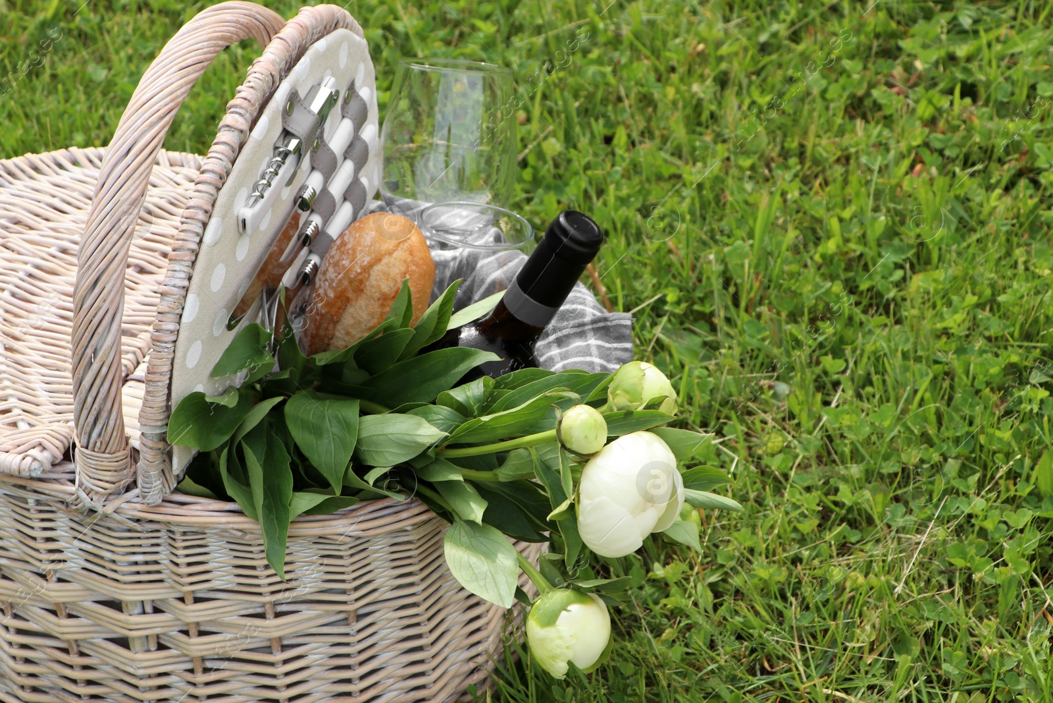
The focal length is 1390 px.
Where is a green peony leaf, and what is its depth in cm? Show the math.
Location: (270, 491)
Endpoints: (261, 425), (282, 580)
Apparent size = sqrt((282 - 261)**2 + (580 - 425)**2) = 156 px
Physical size ~ 8.9 cm
Distance from the camera = focal length * physical size / apparent size = 1390 * 8.9 / 156 = 79.3 cm
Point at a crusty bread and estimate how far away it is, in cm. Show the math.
Location: (366, 281)
Endpoints: (305, 349), (416, 226)
Apparent size = sqrt((416 - 305)**2 + (349 - 226)**2) = 166 px
Physical size ~ 10.5 cm
Distance from the camera = focal length * physical size / apparent size = 1390 * 10.5 / 166 = 87.9 cm
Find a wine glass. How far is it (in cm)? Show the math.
Location: (447, 136)
Endpoints: (418, 223), (471, 62)
Apparent size = sqrt((471 - 418)**2 + (223 - 62)**2) = 169 px
Physical size ~ 12.4 cm
Distance from the camera = focal length * physical size / apparent size = 1390 * 12.4 / 169 = 102.0 cm
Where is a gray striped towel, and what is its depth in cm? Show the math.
Location: (568, 325)
Endpoints: (371, 211), (630, 360)
Apparent size = sqrt((630 - 371)**2 + (360 - 211)**2) = 299 px
Physical size ~ 21.4 cm
Distance from the camera = focal length * physical size / apparent size = 1390 * 21.4 / 299 = 99.5 cm
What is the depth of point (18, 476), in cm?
81.0
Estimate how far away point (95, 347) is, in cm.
74.7
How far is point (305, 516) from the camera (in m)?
0.808
